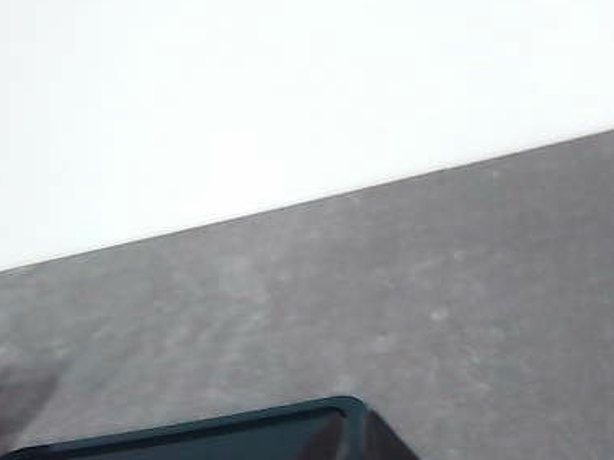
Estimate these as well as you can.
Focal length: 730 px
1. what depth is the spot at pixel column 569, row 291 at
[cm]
Roughly 47.8 cm from the viewpoint.
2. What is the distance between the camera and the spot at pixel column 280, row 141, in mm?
The spot at pixel column 280, row 141 sits about 754 mm away.
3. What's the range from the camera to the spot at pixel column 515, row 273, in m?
The depth is 0.521 m.
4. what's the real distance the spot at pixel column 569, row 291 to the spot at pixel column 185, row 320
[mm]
approx 310 mm
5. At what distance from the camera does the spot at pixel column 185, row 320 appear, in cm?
61.8 cm.
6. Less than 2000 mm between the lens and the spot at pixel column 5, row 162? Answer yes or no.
Yes.
